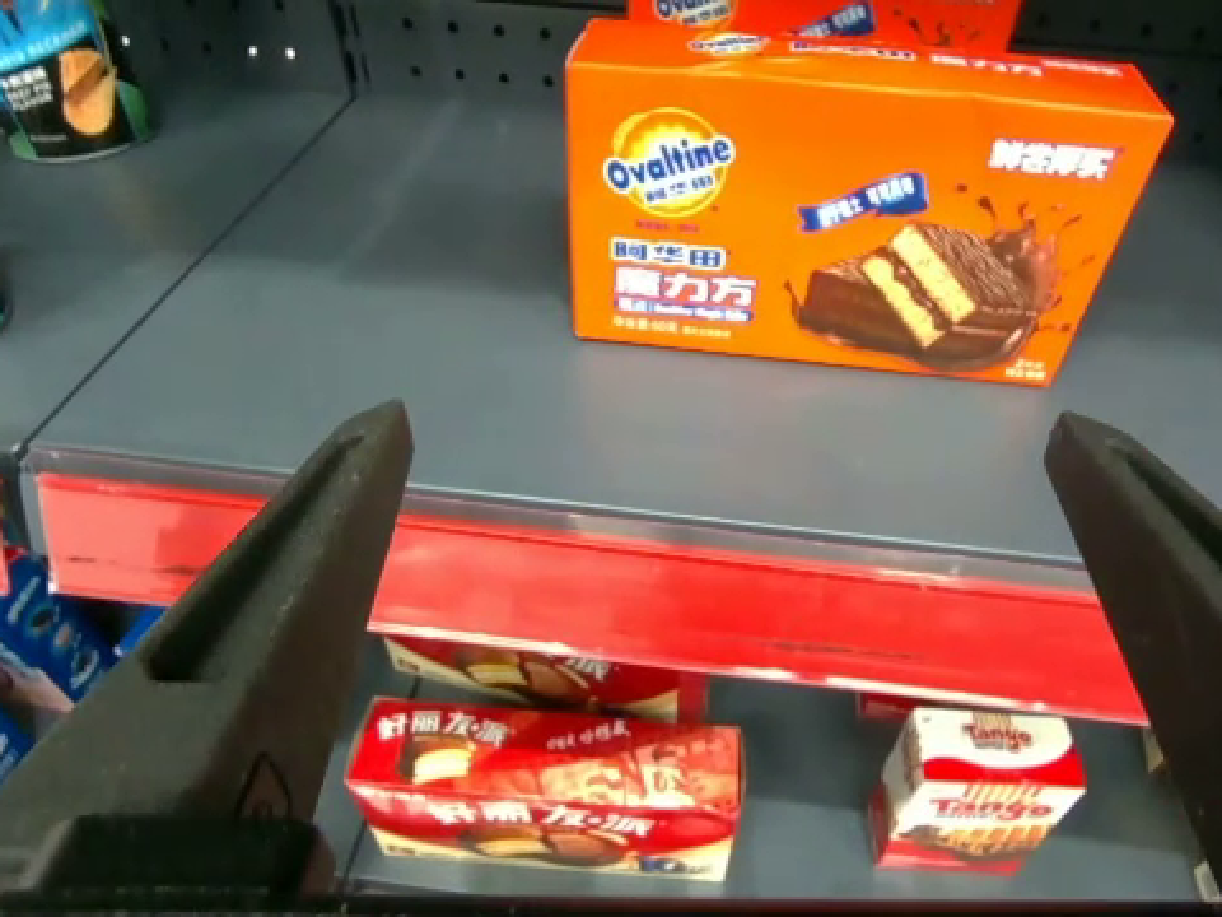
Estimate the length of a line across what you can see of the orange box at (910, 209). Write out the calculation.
Actual size ≈ 17.9 cm
Opposite edges: (568, 180), (1121, 227)
Size in pixels = √((1121 - 568)² + (227 - 180)²) = 555 px
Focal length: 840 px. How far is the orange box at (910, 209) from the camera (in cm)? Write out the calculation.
Depth = focal length · actual size / size in pixels = 840 · 17.9 / 555 = 27.1 cm
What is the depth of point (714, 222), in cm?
28.2
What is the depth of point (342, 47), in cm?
46.5
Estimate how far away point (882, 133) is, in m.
0.26
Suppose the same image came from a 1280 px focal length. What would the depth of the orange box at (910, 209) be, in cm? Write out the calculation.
Depth = focal length · actual size / size in pixels = 1280 · 17.9 / 555 = 41.3 cm
